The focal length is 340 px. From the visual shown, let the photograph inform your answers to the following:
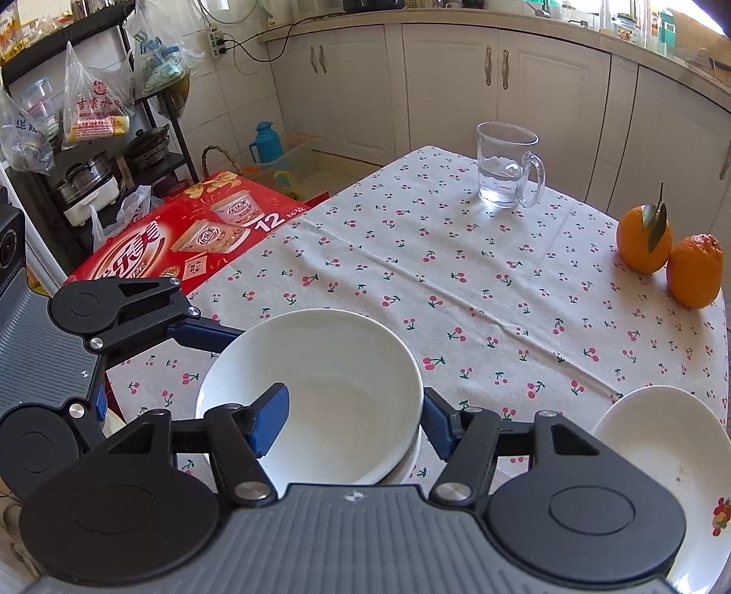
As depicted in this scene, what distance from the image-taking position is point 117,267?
47.1 cm

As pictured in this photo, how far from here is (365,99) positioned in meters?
1.262

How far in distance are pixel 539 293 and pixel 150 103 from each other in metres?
1.624

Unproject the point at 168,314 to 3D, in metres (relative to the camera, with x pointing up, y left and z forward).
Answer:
(0.000, 0.100, 0.166)

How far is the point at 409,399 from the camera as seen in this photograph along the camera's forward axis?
0.136 m

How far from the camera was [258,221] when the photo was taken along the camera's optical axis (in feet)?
1.582

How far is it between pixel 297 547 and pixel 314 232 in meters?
0.381

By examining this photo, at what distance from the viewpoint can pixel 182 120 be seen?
4.208ft

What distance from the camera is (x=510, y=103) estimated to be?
34.56 inches

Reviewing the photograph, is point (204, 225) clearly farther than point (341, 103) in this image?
No

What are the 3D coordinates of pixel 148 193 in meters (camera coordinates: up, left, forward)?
(0.385, 0.655, 0.897)

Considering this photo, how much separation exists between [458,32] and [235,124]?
1183mm

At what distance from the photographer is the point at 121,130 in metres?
0.814

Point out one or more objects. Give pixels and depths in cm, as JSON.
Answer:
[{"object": "loaded shelf", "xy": [157, 169], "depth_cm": 111.3}, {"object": "red carton", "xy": [183, 238], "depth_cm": 48.8}, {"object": "cherry-print tablecloth", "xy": [457, 283], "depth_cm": 32.0}, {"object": "white bowl", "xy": [347, 379], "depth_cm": 17.1}]

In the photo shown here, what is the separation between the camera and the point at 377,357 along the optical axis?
160 mm

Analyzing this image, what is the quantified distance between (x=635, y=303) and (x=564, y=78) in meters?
0.865

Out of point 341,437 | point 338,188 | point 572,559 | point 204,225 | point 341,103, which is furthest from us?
point 338,188

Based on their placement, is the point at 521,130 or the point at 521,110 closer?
the point at 521,130
